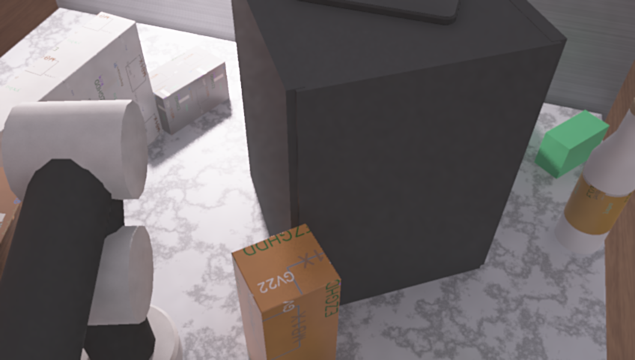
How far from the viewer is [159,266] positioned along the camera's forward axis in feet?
2.430

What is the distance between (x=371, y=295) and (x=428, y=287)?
0.073m

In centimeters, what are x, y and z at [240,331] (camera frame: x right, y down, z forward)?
(-8.9, 17.6, 67.9)

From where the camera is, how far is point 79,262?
0.447 metres

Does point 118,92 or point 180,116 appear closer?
point 118,92

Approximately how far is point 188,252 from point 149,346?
0.548 ft

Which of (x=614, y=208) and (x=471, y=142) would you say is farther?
(x=614, y=208)

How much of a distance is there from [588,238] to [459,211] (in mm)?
215

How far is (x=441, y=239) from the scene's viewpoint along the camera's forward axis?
667mm

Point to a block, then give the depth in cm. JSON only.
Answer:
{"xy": [570, 143], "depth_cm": 81.5}

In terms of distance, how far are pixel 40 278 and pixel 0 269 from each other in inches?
4.03

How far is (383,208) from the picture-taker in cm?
59.2

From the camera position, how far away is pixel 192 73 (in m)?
0.895

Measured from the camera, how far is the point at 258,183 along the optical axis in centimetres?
76.5

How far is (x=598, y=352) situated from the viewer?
2.182 feet

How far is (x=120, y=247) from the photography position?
1.628ft

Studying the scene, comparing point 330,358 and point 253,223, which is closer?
point 330,358

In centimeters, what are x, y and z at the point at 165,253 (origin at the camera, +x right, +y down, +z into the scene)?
(-19.5, 9.4, 75.5)
